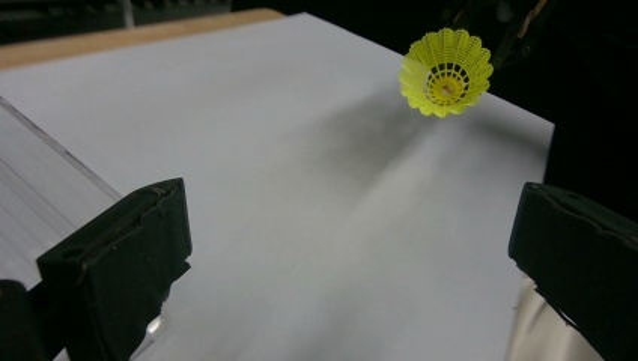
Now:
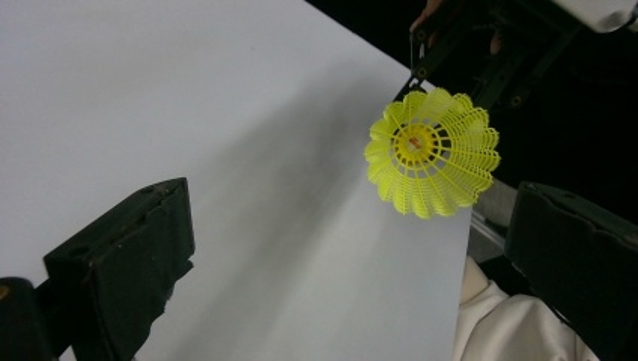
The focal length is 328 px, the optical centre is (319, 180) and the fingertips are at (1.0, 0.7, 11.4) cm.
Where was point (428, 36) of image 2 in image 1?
[454, 15]
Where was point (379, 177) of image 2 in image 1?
[422, 107]
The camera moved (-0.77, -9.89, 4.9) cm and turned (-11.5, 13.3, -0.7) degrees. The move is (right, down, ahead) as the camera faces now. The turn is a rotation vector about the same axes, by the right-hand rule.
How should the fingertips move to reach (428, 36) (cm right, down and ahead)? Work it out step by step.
Same point in image 1: (454, 15)
Lens distortion: small
Corrected for the turn = (454, 15) rotated by (11.5, -13.3, 0.7) degrees = (385, -61)
Disparity in y = -61 - 36 = -97 px
Pixels from centre = -61 - 180 = -241 px
Depth = (focal length × move down - pixels from centre × move ahead) / disparity = (328 × (-9.89) - (-241) × 4.9) / (-97) = (-3243.92 - (-1180.9)) / (-97) = -2063.02 / (-97) = 21.3 cm
Right of the camera = (x - centre x) × depth / focal length = (428 - 319) × 21.3 / 328 = 7.1 cm
Down from the camera = (y - centre y) × depth / focal length = (36 - 180) × 21.3 / 328 = -9.4 cm
From the fingertips = (right, down, depth) - fingertips = (7.1, -9.4, 21.3) - (1.0, 0.7, 11.4) = (6.1, -10.1, 9.9) cm
Between the fingers? no
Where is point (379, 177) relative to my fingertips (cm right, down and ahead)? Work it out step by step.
Same point in image 1: (422, 107)
Lens distortion: small
Corrected for the turn = (422, 107) rotated by (11.5, -13.3, 0.7) degrees = (348, 39)
Disparity in y = 39 - 177 = -138 px
Pixels from centre = 39 - 180 = -141 px
Depth = (focal length × move down - pixels from centre × move ahead) / disparity = (328 × (-9.89) - (-141) × 4.9) / (-138) = (-3243.92 - (-690.9)) / (-138) = -2553.02 / (-138) = 18.5 cm
Right of the camera = (x - centre x) × depth / focal length = (379 - 319) × 18.5 / 328 = 3.4 cm
Down from the camera = (y - centre y) × depth / focal length = (177 - 180) × 18.5 / 328 = -0.2 cm
From the fingertips = (right, down, depth) - fingertips = (3.4, -0.2, 18.5) - (1.0, 0.7, 11.4) = (2.4, -0.9, 7.1) cm
Between the fingers? no
